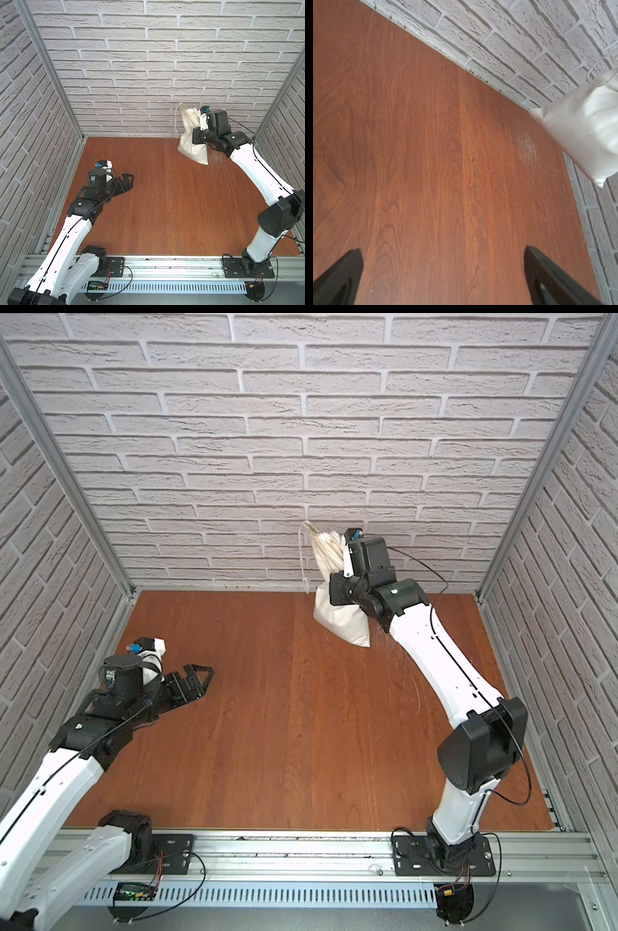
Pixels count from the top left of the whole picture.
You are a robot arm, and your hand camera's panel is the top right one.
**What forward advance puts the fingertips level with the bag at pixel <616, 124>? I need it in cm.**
approx. 20.4 cm

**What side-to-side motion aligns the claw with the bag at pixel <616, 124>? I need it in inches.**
right 10.8 in

